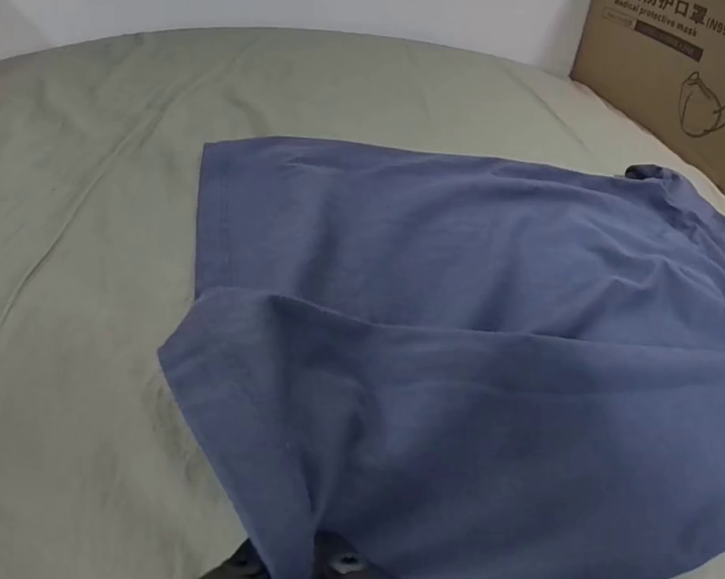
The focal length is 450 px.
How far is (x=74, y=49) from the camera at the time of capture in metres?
0.69

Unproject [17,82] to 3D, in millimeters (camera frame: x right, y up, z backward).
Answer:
(-526, 361, -526)

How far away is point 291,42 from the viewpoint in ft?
2.40

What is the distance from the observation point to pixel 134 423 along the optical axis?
0.511 feet

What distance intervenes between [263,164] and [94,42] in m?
0.74

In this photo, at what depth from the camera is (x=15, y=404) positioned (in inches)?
5.84

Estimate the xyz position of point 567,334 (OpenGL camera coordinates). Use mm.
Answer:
(115, -22, -235)

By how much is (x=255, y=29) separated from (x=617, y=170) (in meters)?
0.72

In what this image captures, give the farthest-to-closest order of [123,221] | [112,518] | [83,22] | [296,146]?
[83,22], [296,146], [123,221], [112,518]

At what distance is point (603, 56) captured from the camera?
92.3 cm

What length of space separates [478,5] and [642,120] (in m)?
0.44

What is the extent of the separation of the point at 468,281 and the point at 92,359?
7.92 inches

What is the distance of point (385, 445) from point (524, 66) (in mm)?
1081

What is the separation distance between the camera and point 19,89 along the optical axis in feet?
1.60

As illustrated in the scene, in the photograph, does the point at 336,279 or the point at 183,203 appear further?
the point at 183,203

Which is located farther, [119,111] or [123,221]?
[119,111]

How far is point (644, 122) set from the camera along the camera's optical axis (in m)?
0.83

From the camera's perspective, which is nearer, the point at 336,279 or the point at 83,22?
the point at 336,279

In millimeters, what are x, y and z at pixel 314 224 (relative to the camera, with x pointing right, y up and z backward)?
(-29, 40, -270)

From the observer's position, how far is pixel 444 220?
300 mm

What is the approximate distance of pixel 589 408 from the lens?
0.19 metres

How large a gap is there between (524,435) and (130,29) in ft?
3.40

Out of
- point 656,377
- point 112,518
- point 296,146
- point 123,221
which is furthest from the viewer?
point 296,146
